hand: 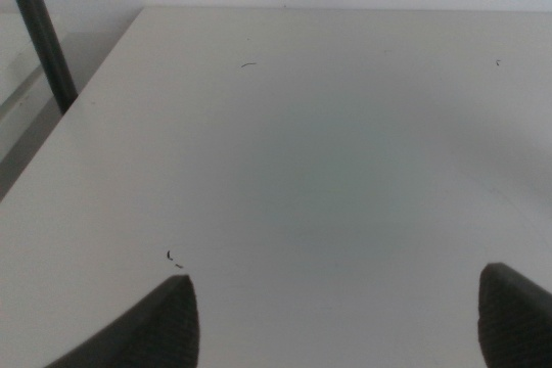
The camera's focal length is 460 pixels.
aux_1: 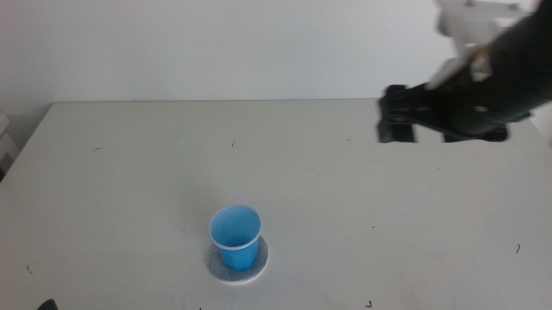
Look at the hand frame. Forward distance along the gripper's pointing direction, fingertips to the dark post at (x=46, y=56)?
Depth-wise, along the approach, the dark post at (x=46, y=56) lies in front of the fingers by 30cm.

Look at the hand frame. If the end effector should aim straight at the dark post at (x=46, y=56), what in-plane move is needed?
Lining up the fingers on the dark post at (x=46, y=56) means moving them 24cm left and 3cm up.

